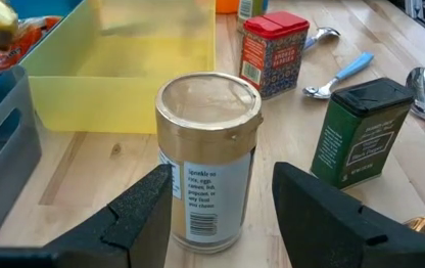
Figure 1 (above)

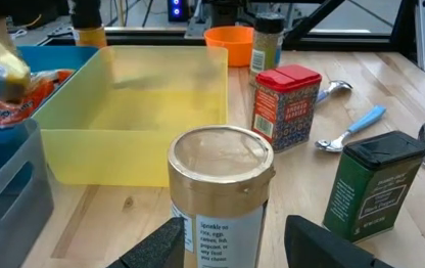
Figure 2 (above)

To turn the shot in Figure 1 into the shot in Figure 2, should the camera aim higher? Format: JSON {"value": "yes"}
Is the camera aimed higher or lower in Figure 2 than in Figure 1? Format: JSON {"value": "higher"}
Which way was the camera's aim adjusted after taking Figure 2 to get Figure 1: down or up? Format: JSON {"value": "down"}
